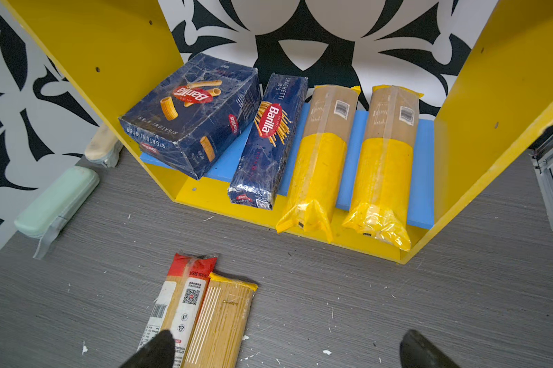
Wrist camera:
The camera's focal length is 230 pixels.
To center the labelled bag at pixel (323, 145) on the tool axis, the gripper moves 5.4 cm right and 1.2 cm up.
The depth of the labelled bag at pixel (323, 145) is 34.1 cm.
